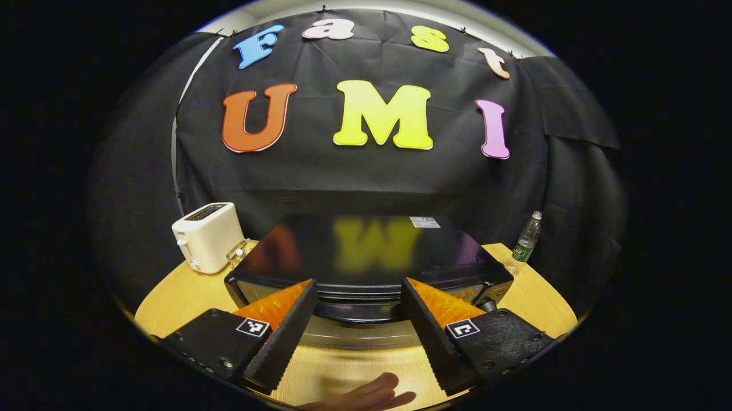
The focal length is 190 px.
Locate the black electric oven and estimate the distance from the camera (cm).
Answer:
(366, 245), 20.1 cm

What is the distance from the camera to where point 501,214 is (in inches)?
23.55

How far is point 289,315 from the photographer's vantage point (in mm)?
83

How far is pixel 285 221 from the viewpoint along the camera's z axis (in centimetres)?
25.8

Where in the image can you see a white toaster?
[206,236]

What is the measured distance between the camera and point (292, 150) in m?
0.497

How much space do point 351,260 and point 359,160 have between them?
40.9cm

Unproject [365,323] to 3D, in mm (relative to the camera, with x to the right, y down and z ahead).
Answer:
(2, 98, 115)

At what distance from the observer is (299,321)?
0.090 m

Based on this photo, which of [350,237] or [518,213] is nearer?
[350,237]

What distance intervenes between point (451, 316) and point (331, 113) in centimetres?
58.1

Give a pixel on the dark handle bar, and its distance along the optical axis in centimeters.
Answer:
(358, 310), 12.5 centimeters

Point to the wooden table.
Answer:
[189,290]

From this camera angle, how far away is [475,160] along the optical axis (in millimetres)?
527

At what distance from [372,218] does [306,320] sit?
0.197m

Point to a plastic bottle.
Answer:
(525, 239)

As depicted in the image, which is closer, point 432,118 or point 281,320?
point 281,320

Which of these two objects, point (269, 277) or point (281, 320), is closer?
point (281, 320)

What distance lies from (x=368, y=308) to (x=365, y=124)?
20.69 inches

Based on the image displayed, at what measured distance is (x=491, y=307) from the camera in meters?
0.133

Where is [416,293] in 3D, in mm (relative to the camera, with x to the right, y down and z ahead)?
(36, 65, 110)

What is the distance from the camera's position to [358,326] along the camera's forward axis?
0.389ft
